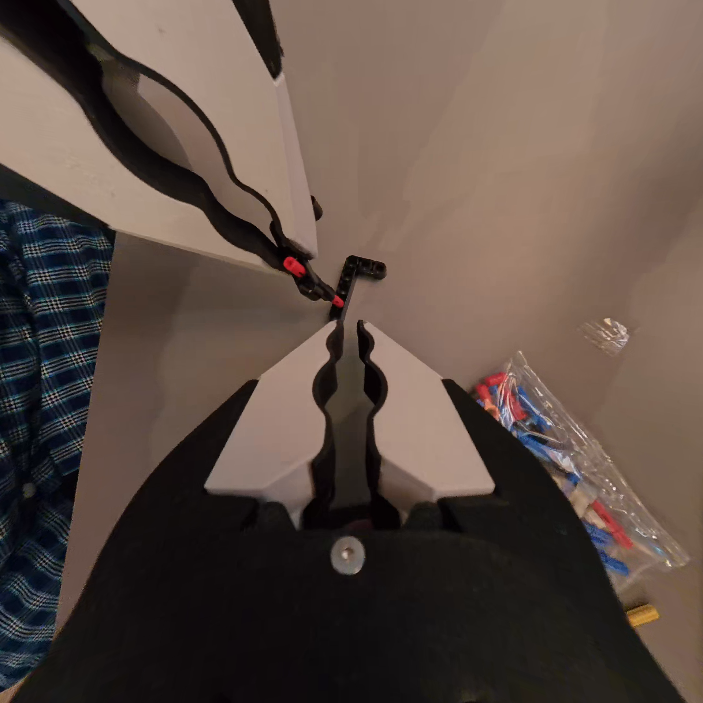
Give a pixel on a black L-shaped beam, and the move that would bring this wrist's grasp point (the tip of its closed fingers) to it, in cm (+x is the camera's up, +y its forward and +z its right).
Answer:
(352, 266), offset (3.3, 1.5, 0.0)

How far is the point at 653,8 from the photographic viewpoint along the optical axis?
150mm

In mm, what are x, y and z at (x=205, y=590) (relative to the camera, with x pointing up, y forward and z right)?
(-37, 45, -22)

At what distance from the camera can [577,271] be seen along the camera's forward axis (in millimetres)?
149

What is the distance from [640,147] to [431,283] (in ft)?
0.40

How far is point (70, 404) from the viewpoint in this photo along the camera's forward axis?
21.6cm

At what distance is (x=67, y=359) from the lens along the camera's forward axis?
0.21 metres

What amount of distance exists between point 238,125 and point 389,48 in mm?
169

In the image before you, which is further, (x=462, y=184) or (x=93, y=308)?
(x=93, y=308)

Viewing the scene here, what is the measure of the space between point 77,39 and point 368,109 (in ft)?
0.49

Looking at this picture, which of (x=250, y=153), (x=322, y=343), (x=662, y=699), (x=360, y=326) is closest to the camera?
(x=662, y=699)

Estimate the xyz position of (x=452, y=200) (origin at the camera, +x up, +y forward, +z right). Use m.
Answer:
(0.084, 0.164, 0.056)

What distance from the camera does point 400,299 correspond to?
0.17 metres

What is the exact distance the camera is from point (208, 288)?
18.9 cm

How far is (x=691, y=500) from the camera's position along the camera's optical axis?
13.3cm

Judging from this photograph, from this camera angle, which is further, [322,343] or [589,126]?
[589,126]

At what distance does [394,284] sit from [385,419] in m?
0.10

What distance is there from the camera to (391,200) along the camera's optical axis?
17.0 cm
